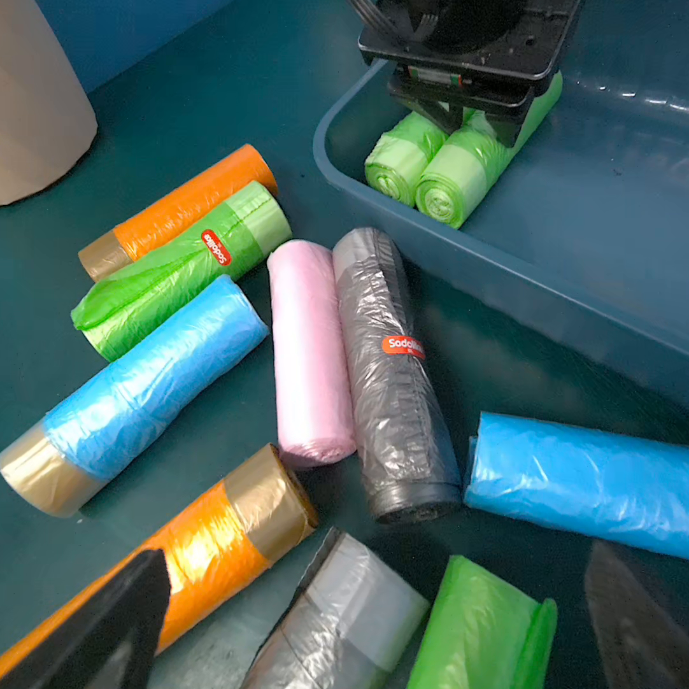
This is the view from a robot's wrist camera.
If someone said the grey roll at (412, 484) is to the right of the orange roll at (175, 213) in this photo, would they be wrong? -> no
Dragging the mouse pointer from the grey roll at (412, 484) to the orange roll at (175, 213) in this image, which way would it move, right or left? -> left
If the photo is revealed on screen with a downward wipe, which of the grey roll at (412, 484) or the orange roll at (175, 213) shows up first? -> the orange roll
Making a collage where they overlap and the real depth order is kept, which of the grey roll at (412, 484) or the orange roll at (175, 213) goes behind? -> the orange roll
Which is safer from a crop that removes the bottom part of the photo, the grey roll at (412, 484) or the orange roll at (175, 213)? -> the orange roll
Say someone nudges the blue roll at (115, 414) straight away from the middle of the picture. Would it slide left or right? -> left
